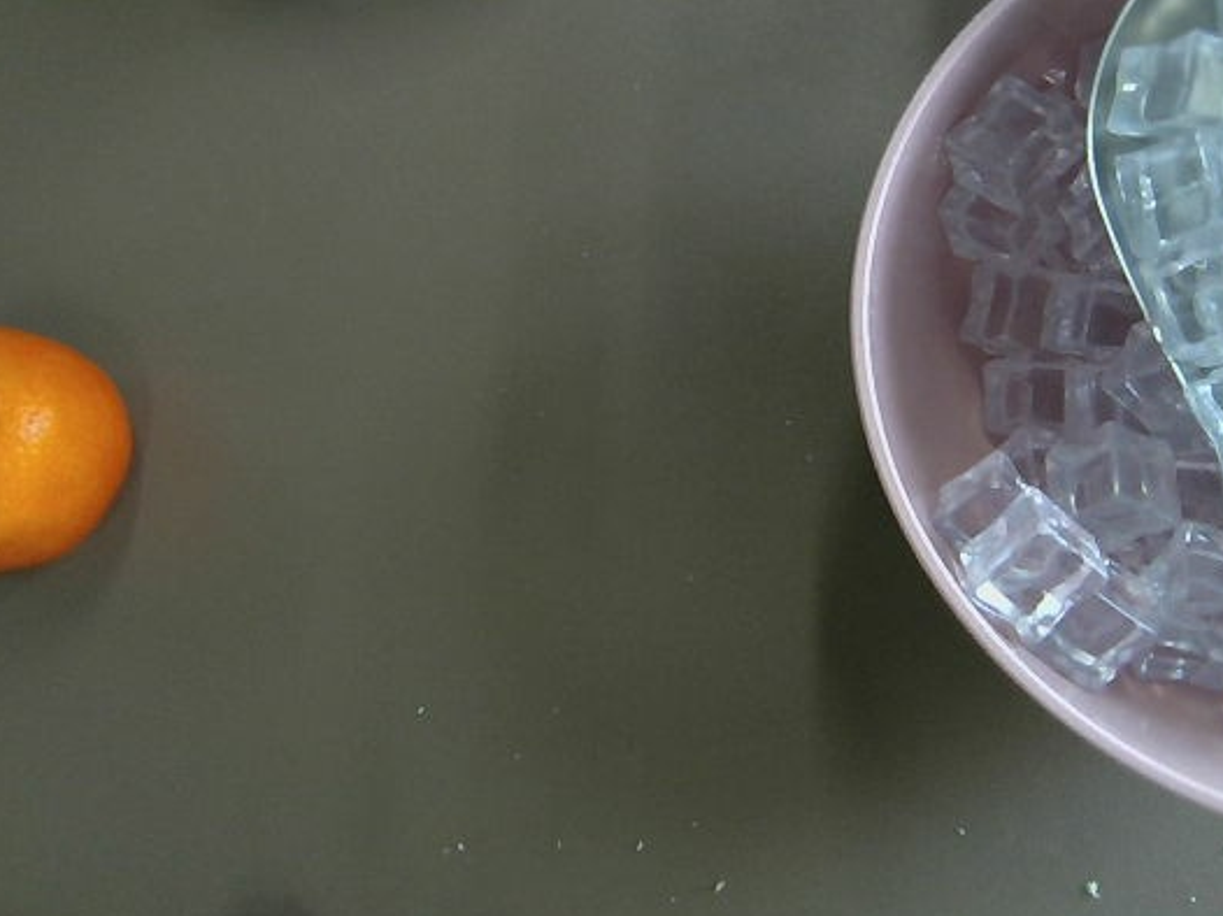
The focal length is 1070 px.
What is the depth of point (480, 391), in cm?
33.6
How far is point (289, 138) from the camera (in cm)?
36.3
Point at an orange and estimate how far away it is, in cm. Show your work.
Position in the image: (12, 452)
Opposite edges: (23, 331), (23, 568)
Span in pixels = 568 − 331 = 237 px
True span ≈ 6.9 cm
Depth = focal length × true span ÷ span in pixels = 1070 × 6.9 ÷ 237 = 31.2 cm
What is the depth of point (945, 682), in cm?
30.2
